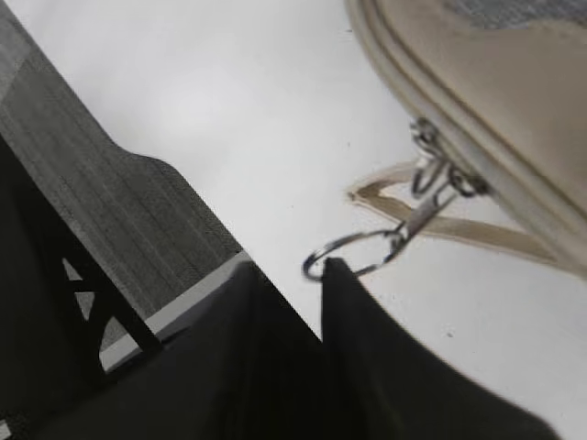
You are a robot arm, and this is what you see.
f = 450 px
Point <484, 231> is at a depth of 21.9 centimetres.
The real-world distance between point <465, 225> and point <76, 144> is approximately 145.0 centimetres.
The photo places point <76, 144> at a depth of 143.2 centimetres.
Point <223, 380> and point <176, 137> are 25.4 centimetres apart.
